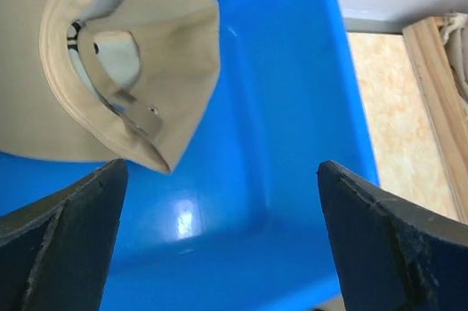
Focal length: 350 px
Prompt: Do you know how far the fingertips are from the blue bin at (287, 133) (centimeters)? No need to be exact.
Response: About 22 centimetres.

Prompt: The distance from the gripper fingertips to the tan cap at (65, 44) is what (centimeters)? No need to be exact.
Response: About 20 centimetres straight-line.

